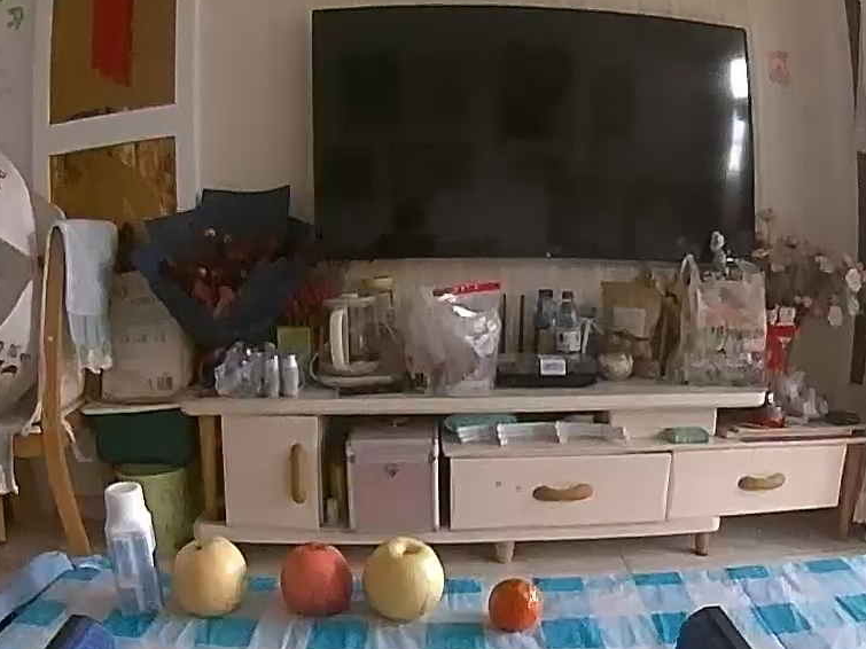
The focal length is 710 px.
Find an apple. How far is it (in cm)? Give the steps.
Pixel: (406, 578)
Endpoints: (374, 609), (433, 549)
Span in the image = sqrt((433 - 374)**2 + (609 - 549)**2) = 84 px
Physical span ~ 8.2 cm
Distance = focal length * physical span / span in the image = 710 * 8.2 / 84 = 69.3 cm
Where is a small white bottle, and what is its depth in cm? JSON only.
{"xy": [125, 516], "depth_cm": 66.1}
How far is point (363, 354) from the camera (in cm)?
170.9
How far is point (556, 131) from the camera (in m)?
1.72
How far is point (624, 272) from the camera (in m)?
1.84
